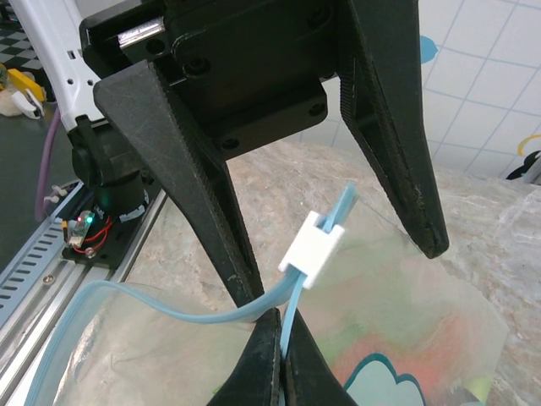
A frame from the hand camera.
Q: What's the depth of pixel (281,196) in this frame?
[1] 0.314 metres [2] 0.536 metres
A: [2]
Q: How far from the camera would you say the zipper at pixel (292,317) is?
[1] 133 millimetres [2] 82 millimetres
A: [2]
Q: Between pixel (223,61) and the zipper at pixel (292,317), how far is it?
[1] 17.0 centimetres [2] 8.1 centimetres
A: [2]
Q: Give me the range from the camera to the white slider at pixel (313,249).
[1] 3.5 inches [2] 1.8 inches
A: [1]
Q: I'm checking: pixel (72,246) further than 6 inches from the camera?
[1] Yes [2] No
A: [1]
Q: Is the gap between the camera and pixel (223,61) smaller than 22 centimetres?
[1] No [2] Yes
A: [2]
